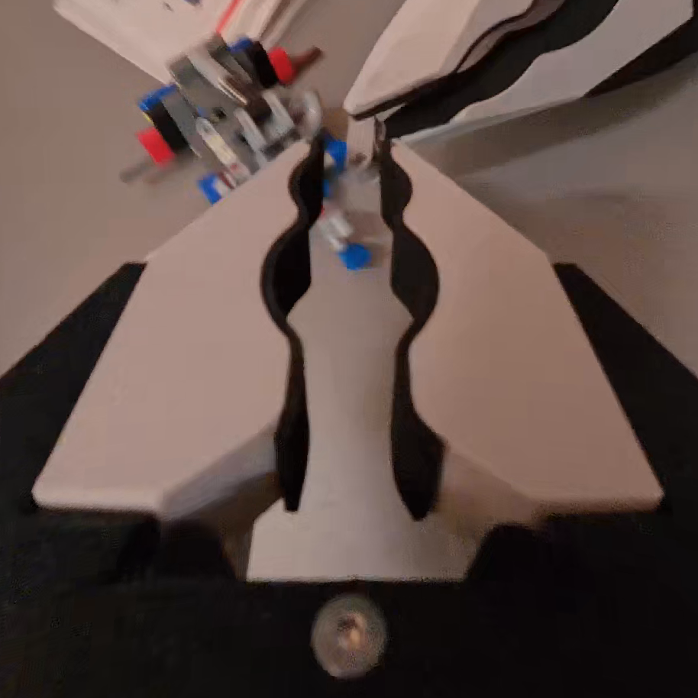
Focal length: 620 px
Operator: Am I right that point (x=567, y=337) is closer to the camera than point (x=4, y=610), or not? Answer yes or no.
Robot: no
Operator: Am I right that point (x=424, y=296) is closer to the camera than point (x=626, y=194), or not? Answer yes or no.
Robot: yes
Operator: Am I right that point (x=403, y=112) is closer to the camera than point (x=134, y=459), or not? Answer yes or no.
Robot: no
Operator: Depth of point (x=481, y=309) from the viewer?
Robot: approx. 88 millimeters
